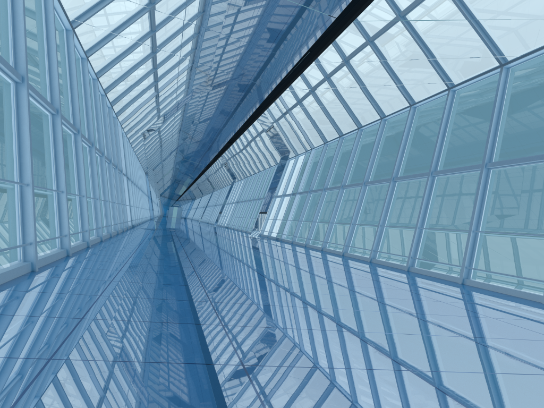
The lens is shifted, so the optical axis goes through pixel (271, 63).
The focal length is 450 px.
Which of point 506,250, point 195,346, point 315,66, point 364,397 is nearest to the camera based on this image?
point 364,397

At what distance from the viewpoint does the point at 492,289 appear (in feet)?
24.7

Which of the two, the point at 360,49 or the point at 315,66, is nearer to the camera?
the point at 360,49

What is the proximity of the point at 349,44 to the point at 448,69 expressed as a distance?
3.50m

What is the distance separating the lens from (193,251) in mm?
10107

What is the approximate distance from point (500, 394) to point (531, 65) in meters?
51.3

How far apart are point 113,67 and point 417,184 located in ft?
99.4

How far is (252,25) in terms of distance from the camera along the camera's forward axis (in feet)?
24.1

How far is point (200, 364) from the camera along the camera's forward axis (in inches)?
96.6

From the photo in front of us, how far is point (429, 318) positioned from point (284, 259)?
6.19 meters

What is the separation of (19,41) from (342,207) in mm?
30652

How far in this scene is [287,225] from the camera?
21.5m

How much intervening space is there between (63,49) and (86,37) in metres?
18.1

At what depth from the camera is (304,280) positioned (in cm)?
666

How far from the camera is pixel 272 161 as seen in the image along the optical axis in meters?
27.5

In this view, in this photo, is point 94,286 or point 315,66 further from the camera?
point 315,66

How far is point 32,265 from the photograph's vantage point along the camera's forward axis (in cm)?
519

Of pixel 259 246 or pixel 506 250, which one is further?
pixel 506 250

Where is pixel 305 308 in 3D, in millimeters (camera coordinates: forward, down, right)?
(4367, 2380, 328)

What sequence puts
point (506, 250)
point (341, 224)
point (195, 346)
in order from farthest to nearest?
point (506, 250), point (341, 224), point (195, 346)

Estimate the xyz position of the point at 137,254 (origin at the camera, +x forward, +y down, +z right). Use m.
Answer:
(8.23, 3.49, -2.45)

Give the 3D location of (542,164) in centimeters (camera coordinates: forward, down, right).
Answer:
(4247, 950, 2556)

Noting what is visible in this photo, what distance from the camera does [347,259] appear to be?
12.2m
